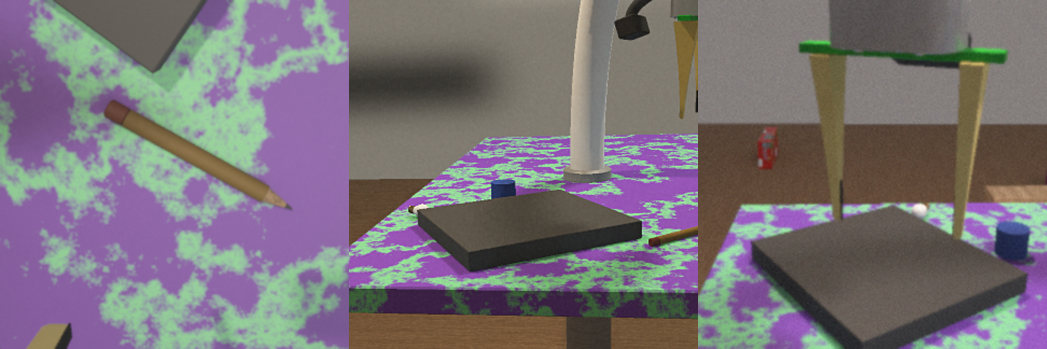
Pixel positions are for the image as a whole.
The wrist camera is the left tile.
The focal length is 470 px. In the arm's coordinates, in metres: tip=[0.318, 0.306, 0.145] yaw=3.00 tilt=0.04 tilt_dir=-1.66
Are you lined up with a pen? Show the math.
Pen: pixel (192, 153)
Going straight down, the gripper lands at: (236, 159)
Error right in the picture ≈ -0.022 m
Error up in the picture ≈ 0.005 m
Picture right, in the arm's axes = (cos(yaw), sin(yaw)) = (cos(3.00), sin(3.00)) = (-0.990, 0.141)
Picture up, in the arm's axes = (-sin(yaw), cos(yaw)) = (-0.141, -0.990)
Move = error right · picture right + error up · picture up = -0.022 · (-0.990, 0.141) + 0.005 · (-0.141, -0.990) = (0.021, -0.008) m
Target = tip + move = (0.318, 0.306) + (0.021, -0.008) = (0.339, 0.298) m
Length of the move = √(0.021² + (-0.008)²) = 0.022 m
Lined up (within 0.02 m)? 0.022 ≥ 0.02, so no
